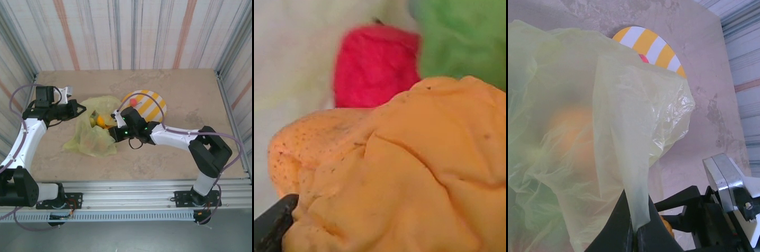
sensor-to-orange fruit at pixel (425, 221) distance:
7.3 centimeters.
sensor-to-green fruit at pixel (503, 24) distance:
13.9 centimeters.
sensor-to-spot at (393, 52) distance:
19.2 centimeters.
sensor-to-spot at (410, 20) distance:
25.3 centimeters.
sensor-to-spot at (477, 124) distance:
8.1 centimeters.
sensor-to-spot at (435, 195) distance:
7.5 centimeters.
